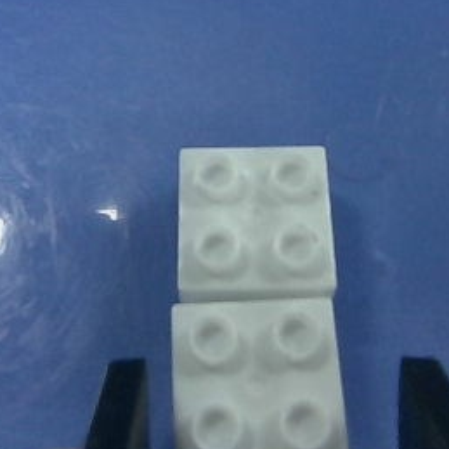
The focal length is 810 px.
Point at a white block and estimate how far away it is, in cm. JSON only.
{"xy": [253, 364], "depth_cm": 15.5}
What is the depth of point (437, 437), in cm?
12.9
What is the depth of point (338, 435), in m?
0.150
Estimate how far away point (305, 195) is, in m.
0.172
